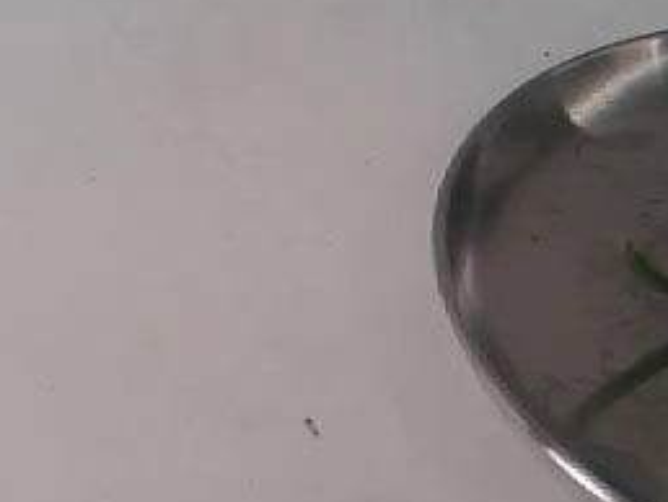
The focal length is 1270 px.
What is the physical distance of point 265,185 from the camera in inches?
15.61

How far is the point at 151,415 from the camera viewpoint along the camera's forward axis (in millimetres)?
311

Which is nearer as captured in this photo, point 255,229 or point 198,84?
point 255,229

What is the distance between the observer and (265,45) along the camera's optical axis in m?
0.47

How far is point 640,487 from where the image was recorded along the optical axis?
300 mm

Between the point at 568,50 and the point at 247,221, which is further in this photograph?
the point at 568,50

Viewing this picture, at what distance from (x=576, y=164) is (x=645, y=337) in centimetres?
8.1

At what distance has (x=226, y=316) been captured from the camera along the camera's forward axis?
0.34 metres

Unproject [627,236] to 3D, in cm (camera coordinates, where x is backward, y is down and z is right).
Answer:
(-37.8, -0.3, 8.3)

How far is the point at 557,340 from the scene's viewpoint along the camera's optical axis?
0.34 metres

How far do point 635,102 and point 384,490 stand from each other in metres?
0.19

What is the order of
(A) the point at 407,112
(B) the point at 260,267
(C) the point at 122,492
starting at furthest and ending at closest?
(A) the point at 407,112
(B) the point at 260,267
(C) the point at 122,492

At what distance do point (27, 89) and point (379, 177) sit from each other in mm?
130

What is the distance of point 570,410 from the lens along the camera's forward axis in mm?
319

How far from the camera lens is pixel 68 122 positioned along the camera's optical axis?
0.42 m

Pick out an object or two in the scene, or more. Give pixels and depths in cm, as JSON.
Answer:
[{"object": "dull silver plate", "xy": [516, 309], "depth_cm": 34.9}]

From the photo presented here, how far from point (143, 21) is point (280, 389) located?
0.687 feet

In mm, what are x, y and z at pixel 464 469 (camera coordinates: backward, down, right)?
(-303, 52, 31)
